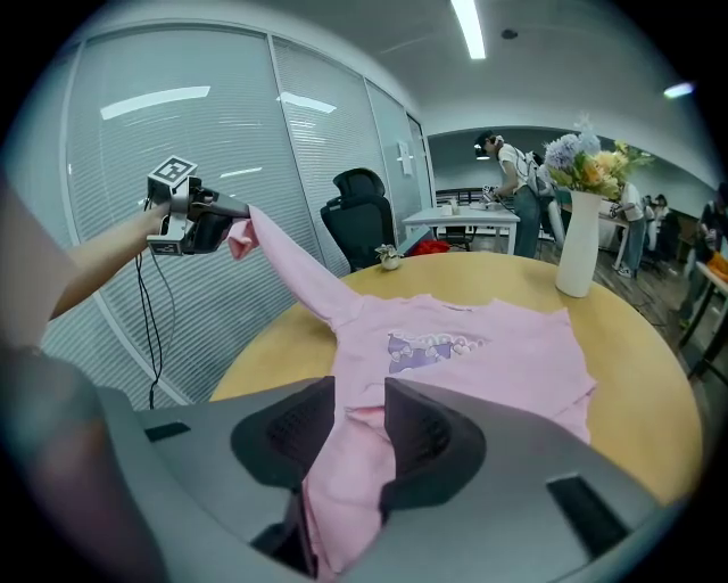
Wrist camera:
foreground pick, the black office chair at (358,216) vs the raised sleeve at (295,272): raised sleeve
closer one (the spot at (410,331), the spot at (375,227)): spot at (410,331)
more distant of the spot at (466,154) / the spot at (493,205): spot at (466,154)
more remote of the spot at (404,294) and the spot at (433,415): spot at (404,294)
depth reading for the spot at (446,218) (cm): 129.6
